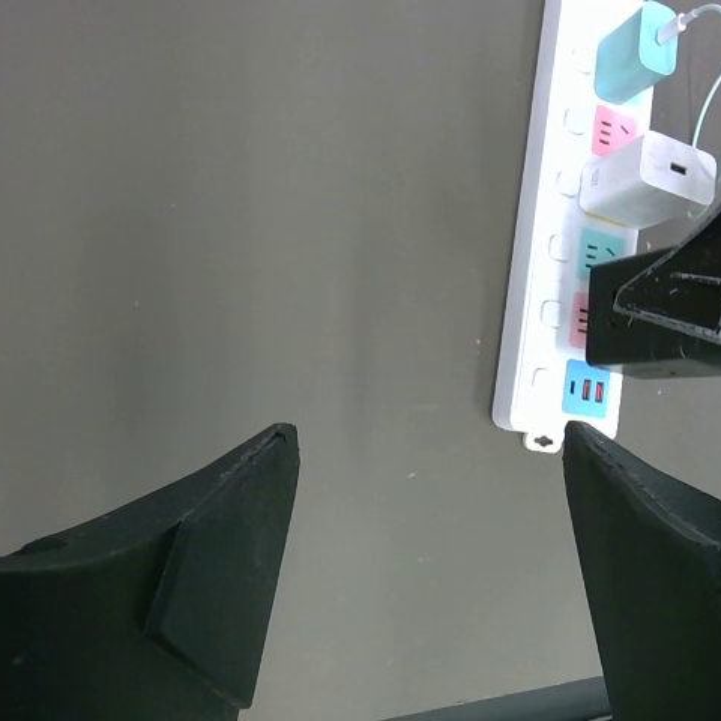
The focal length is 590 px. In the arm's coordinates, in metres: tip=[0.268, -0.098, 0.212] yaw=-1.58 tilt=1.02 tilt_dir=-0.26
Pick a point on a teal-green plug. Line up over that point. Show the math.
Teal-green plug: at (636, 60)
Where the gripper would land: (301, 426)
Gap right in the picture ≈ 0.179 m
Gap up in the picture ≈ 0.216 m
Picture right, in the arm's axes = (cos(yaw), sin(yaw)) = (cos(-1.58), sin(-1.58)) = (-0.009, -1.000)
Picture up, in the arm's axes = (-sin(yaw), cos(yaw)) = (1.000, -0.009)
Move = gap right × picture right + gap up × picture up = 0.179 × (-0.009, -1.000) + 0.216 × (1.000, -0.009) = (0.214, -0.181) m
Goal = tip + move = (0.268, -0.098) + (0.214, -0.181) = (0.482, -0.279) m
Length of the move = √(0.214² + (-0.181)²) = 0.280 m
Lined up before moving (within 0.02 m)? 0.280 ≥ 0.02, so no
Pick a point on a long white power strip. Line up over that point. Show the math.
Long white power strip: at (546, 389)
Where the gripper would land: (301, 426)
Gap right in the picture ≈ 0.142 m
Gap up in the picture ≈ 0.021 m
Picture right, in the arm's axes = (cos(yaw), sin(yaw)) = (cos(-1.58), sin(-1.58)) = (-0.009, -1.000)
Picture up, in the arm's axes = (-sin(yaw), cos(yaw)) = (1.000, -0.009)
Move = gap right × picture right + gap up × picture up = 0.142 × (-0.009, -1.000) + 0.021 × (1.000, -0.009) = (0.020, -0.142) m
Goal = tip + move = (0.268, -0.098) + (0.020, -0.142) = (0.288, -0.240) m
Length of the move = √(0.020² + (-0.142)²) = 0.143 m
Lined up before moving (within 0.02 m)? 0.143 ≥ 0.02, so no
